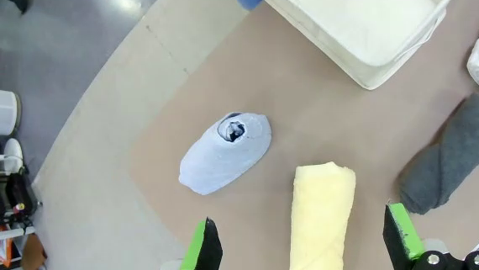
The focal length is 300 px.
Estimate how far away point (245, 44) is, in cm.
54.3
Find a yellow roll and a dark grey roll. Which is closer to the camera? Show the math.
Yellow roll: at (323, 187), depth ≈ 42.6 cm
Dark grey roll: at (473, 132), depth ≈ 36.7 cm
Comparison: 36.7 < 42.6
Answer: dark grey roll
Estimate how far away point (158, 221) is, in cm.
157.6
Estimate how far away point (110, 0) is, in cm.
178.9
